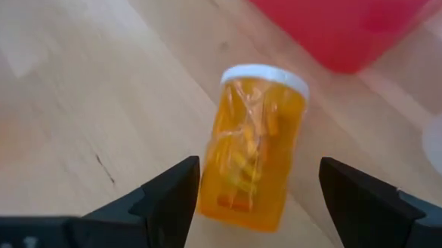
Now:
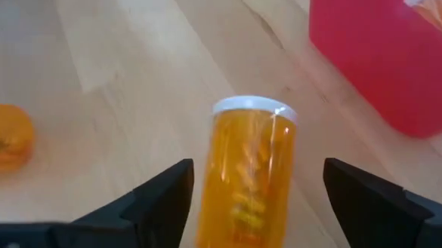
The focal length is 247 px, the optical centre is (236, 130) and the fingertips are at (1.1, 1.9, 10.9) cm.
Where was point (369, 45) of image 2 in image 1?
out of view
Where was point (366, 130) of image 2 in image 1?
[302, 73]
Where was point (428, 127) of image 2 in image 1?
[355, 61]
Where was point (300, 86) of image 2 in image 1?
[236, 40]
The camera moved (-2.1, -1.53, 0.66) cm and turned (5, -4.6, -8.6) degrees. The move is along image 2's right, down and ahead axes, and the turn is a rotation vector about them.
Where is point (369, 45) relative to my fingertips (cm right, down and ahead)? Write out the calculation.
Match in image 1: out of view, so can't triangulate
Depth by eye ≈ 13.2 cm
Right of the camera = (x − centre x) × depth ÷ focal length = (369 − 236) × 13.2 ÷ 247 = 7.1 cm
Down from the camera = (y − centre y) × depth ÷ focal length = (45 − 130) × 13.2 ÷ 247 = -4.5 cm
Offset = (right, down, depth) − fingertips = (7.1, -4.5, 13.2) − (1.1, 1.9, 10.9) = (6.0, -6.4, 2.3) cm
Would the fingertips close on that exact spot? no
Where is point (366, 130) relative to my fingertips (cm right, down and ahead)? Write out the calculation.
Match in image 1: (302, 73)
Lens distortion: small
Corrected for the turn = (302, 73) rotated by (-5, 4.6, 8.6) degrees = (329, 106)
Disparity in x = 329 − 366 = -37 px
Pixels from centre = 329 − 236 = 93 px
Depth = (focal length × move right − pixels from centre × move ahead) ÷ disparity = (247 × (-2.1) − 93 × 0.66) ÷ (-37) = (-518.7 − 61.38) ÷ (-37) = -580.08 ÷ (-37) = 15.7 cm
Right of the camera = (x − centre x) × depth ÷ focal length = (366 − 236) × 15.7 ÷ 247 = 8.3 cm
Down from the camera = (y − centre y) × depth ÷ focal length = (130 − 130) × 15.7 ÷ 247 = 0.0 cm
Offset = (right, down, depth) − fingertips = (8.3, 0.0, 15.7) − (1.1, 1.9, 10.9) = (7.2, -1.9, 4.8) cm
Would the fingertips close on that exact spot? no
